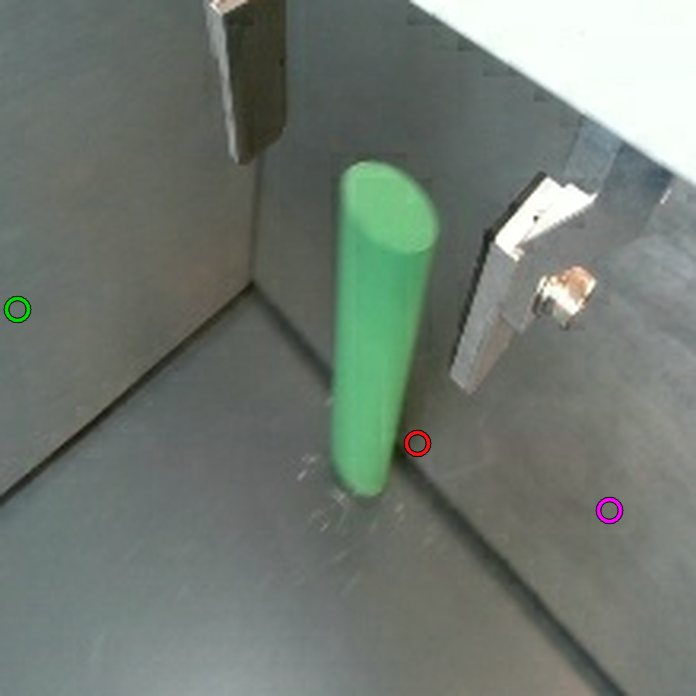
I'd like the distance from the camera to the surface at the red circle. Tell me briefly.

Roughly 296mm.

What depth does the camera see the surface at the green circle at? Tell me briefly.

I'd estimate 273mm.

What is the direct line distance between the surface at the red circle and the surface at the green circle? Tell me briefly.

I'd say 239mm.

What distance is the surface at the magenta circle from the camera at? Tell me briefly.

About 251mm from the camera.

